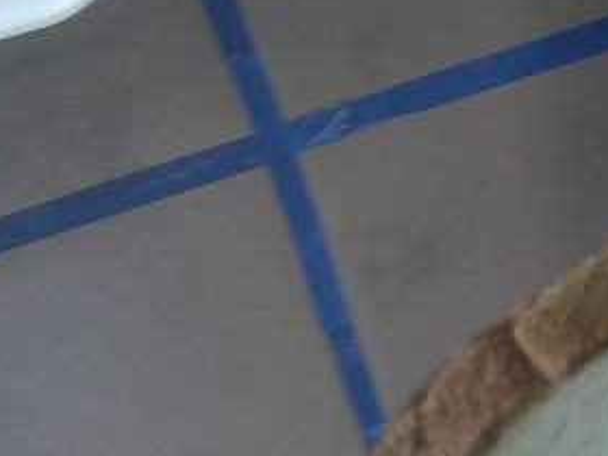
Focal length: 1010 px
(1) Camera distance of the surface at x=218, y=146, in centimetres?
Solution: Roughly 29.7 centimetres.
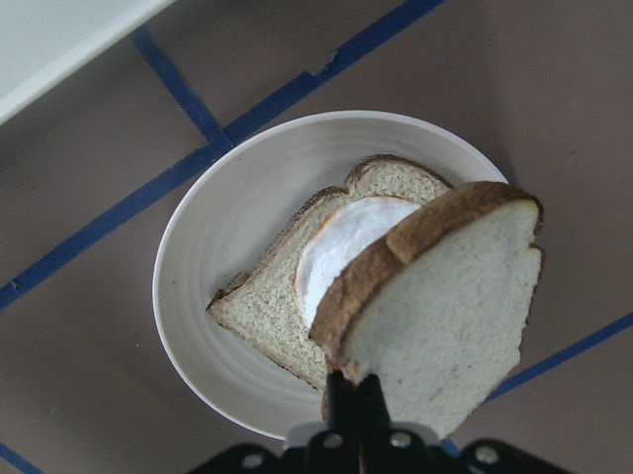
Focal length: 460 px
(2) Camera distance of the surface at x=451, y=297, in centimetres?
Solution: Roughly 16.3 centimetres.
